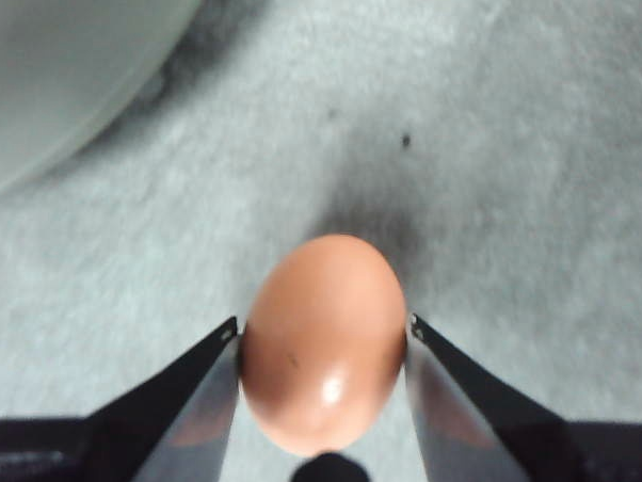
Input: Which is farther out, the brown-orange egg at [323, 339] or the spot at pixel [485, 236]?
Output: spot at pixel [485, 236]
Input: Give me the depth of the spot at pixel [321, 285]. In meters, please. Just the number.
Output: 0.114
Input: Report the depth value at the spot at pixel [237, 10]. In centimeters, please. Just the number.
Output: 15.2
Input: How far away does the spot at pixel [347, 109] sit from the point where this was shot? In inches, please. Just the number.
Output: 5.9
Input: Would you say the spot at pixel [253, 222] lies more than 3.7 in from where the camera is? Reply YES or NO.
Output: YES
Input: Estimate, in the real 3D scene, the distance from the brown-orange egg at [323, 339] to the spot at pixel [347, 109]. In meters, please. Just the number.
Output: 0.075
